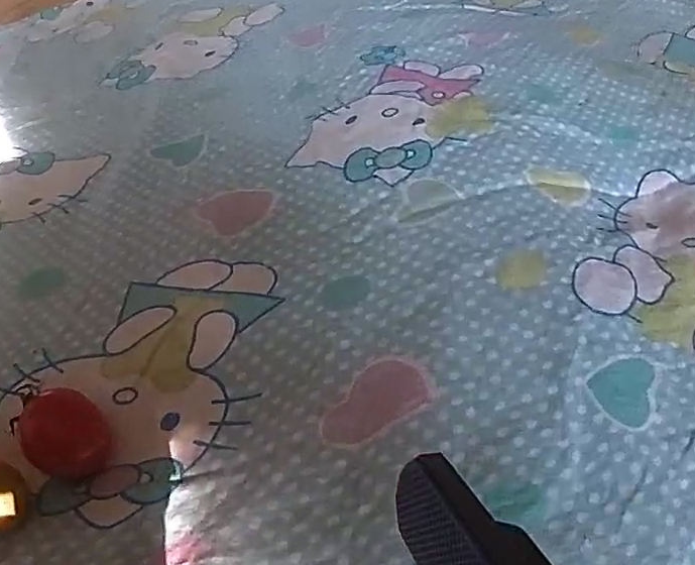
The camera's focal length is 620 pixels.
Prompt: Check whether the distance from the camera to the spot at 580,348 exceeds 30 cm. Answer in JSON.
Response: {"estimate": false}

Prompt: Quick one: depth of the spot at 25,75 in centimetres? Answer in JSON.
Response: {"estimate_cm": 40.8}

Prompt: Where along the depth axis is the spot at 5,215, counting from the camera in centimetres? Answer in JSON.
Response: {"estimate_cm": 28.5}

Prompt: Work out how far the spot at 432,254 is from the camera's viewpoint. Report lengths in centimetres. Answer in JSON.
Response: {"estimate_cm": 23.8}

